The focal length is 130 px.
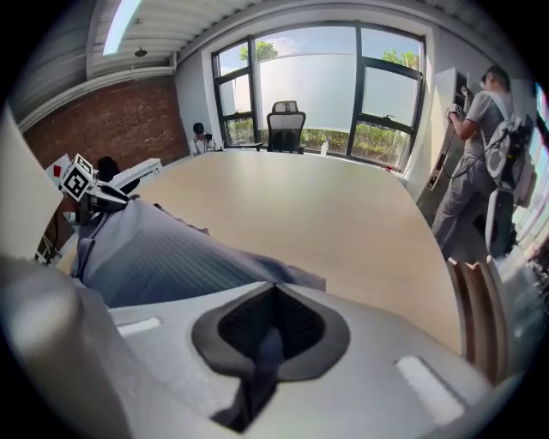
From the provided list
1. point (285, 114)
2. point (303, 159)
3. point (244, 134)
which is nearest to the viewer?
point (303, 159)

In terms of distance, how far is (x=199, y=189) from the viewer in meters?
0.321

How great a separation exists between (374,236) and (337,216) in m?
0.070

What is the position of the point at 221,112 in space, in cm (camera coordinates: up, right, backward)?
(232.3, -115.0, -220.4)

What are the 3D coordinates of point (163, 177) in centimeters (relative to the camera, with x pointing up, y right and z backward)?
(18.5, -49.0, -44.9)

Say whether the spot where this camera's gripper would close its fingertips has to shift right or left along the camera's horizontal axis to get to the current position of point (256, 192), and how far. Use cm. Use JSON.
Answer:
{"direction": "left", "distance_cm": 3.3}

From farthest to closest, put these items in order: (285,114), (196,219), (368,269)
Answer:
(285,114) → (196,219) → (368,269)

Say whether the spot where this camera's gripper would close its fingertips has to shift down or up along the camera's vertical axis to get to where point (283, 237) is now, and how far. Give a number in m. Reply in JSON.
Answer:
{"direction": "up", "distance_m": 0.027}

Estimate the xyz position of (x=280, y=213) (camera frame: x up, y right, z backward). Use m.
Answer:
(0.010, 0.011, -0.225)

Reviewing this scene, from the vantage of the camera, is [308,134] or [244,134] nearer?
[308,134]

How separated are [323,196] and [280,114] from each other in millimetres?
1769

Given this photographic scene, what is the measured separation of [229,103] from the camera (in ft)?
6.699

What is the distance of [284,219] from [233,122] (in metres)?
3.095

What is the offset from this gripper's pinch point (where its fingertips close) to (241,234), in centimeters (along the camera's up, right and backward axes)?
(3.1, -4.4, -8.5)

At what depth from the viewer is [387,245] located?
0.161 metres

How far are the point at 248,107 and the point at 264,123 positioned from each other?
47.1cm

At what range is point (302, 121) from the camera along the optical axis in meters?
1.380

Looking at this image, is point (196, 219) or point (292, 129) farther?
point (292, 129)

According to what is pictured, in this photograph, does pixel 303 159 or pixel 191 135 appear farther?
pixel 191 135

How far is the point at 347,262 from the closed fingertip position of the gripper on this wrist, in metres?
0.109

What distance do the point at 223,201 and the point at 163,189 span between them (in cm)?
29.2

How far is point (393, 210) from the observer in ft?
0.730

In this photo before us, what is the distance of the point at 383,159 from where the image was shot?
62.97 inches

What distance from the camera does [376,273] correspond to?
13.3 cm

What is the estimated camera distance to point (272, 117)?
1.479m

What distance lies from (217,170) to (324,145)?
208.3 cm

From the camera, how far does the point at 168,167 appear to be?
100.58 inches
